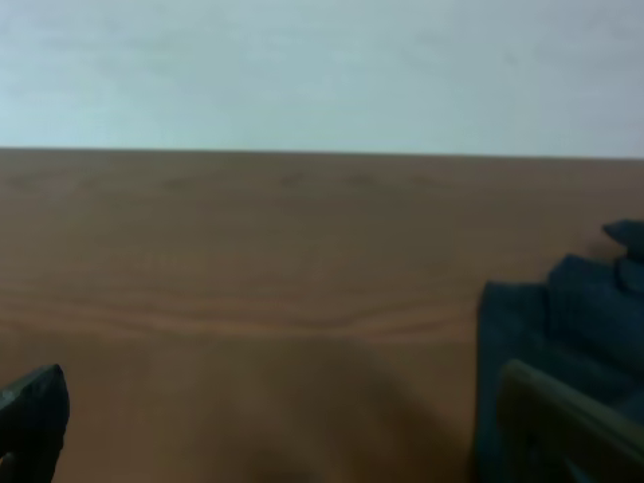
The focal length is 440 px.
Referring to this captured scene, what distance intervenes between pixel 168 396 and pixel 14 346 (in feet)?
0.405

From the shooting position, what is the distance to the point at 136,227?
41.7cm

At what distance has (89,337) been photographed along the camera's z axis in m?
0.296

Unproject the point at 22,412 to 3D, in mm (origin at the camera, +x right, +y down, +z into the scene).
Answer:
(-55, 31, 74)

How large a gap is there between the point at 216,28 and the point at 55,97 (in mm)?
233

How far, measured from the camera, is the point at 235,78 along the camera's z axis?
21.12 inches

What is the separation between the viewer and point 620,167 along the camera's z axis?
612 millimetres

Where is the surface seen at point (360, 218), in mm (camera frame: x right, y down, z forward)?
(38, -24, 459)

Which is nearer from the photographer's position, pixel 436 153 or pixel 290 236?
pixel 290 236

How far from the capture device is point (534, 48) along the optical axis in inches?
21.47

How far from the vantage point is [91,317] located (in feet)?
1.026

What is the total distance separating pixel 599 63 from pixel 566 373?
43.5cm

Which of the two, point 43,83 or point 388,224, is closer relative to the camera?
point 388,224

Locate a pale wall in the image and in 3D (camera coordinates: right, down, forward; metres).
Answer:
(254, 67), at (-0.085, -0.215, 0.531)

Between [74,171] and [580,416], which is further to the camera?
[74,171]

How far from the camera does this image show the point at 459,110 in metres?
0.581

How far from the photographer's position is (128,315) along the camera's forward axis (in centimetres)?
31.7

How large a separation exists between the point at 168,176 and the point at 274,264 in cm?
21.9
